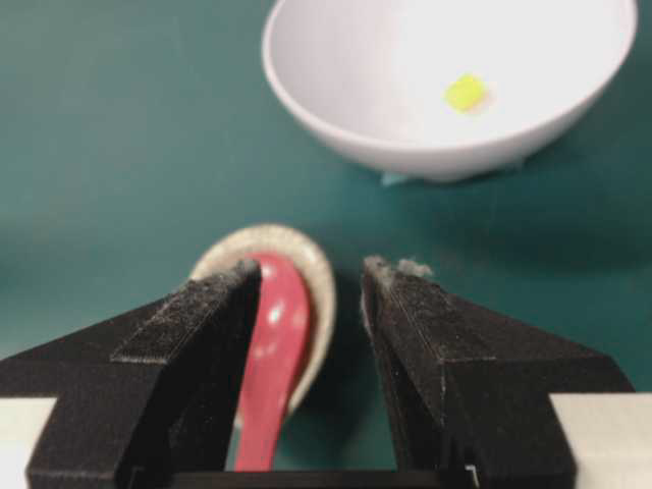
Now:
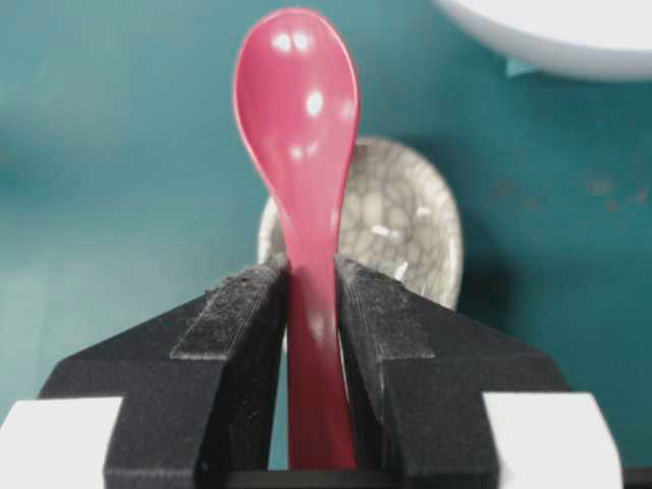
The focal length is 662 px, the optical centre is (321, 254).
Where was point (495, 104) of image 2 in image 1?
[374, 206]
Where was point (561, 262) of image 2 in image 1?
hidden
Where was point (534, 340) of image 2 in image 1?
hidden
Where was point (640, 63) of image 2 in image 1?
[440, 159]
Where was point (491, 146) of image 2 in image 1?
[371, 236]
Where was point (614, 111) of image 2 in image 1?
[461, 206]
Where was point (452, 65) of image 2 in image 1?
[342, 181]
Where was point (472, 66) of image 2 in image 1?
[356, 181]
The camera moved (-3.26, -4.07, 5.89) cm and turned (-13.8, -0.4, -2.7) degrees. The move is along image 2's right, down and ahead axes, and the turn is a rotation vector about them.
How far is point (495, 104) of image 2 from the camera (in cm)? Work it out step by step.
Same point in image 1: (374, 206)
Lens distortion: small
Corrected for the turn = (374, 206) rotated by (13.8, 0.4, 2.7) degrees = (388, 42)
Parallax in x = 388 − 495 = -107 px
Pixels from centre = 388 − 321 = 67 px
Depth = (focal length × move right − pixels from centre × move ahead) ÷ parallax = (662 × (-3.26) − 67 × 5.89) ÷ (-107) = (-2158.12 − 394.63) ÷ (-107) = -2552.75 ÷ (-107) = 23.9 cm
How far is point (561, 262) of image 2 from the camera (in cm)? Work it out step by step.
Same point in image 1: hidden, so can't triangulate
Depth by eye ≈ 21.3 cm
